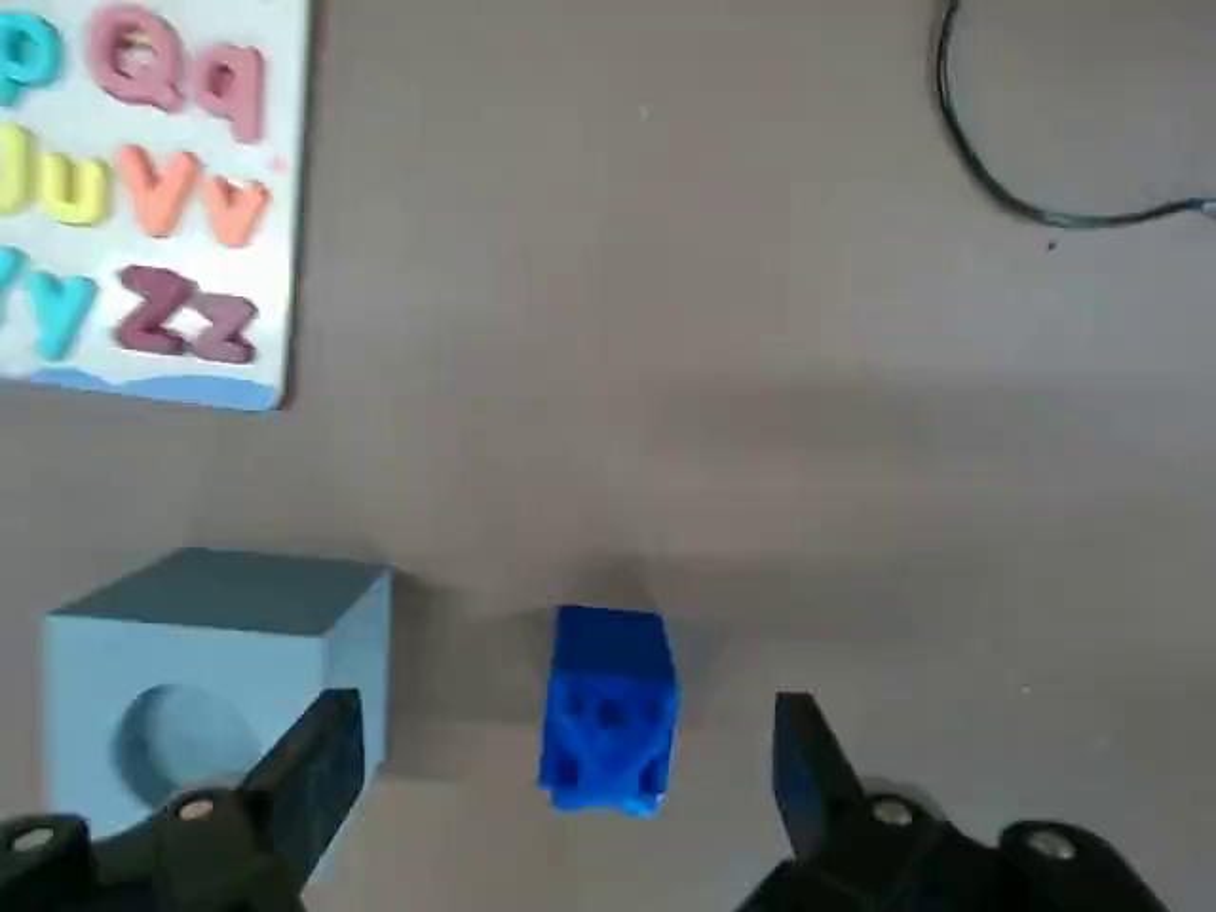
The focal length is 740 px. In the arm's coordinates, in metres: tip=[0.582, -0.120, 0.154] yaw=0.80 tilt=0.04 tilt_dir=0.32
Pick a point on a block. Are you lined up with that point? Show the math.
Block: pixel (614, 692)
Going straight down, the gripper lands at: (585, 532)
Error right in the image ~ 0.011 m
Error up in the image ~ -0.038 m
Image right, in the arm's axes = (cos(yaw), sin(yaw)) = (cos(0.80), sin(0.80)) = (0.697, 0.717)
Image up, in the arm's axes = (-sin(yaw), cos(yaw)) = (-0.717, 0.697)
Move = error right * image right + error up * image up = 0.011 * (0.697, 0.717) + (-0.038) * (-0.717, 0.697) = (0.035, -0.019) m
Goal = tip + move = (0.582, -0.120) + (0.035, -0.019) = (0.617, -0.139) m
Distance to move = sqrt(0.035**2 + (-0.019)**2) = 0.040 m
Lined up (within 0.02 m)? 0.040 >= 0.02, so no
